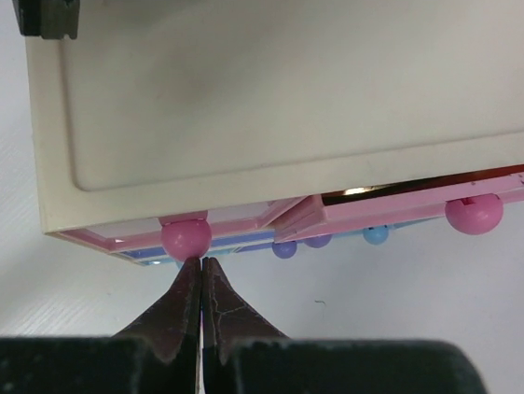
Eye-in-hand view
| the pink knob near 475,213 L/R of the gripper | Right |
| forward end effector travel left to the pink knob near 475,213 | 1.6 cm |
